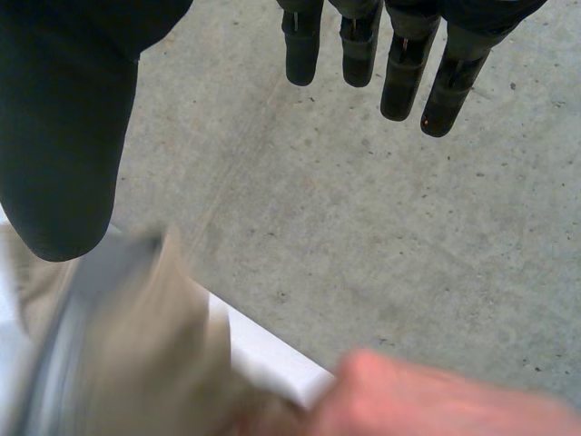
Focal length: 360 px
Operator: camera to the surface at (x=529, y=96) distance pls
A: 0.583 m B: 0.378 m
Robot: A
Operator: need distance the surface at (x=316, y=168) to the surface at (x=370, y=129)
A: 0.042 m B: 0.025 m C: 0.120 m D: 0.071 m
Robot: C
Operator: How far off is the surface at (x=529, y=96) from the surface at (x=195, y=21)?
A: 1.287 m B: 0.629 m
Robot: B
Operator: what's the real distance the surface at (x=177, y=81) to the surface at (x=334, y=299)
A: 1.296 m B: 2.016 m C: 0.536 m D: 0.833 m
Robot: C
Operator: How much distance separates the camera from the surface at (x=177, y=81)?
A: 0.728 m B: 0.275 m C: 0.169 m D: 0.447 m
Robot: A
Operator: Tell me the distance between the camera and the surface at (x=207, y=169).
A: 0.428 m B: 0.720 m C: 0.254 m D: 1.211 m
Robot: B
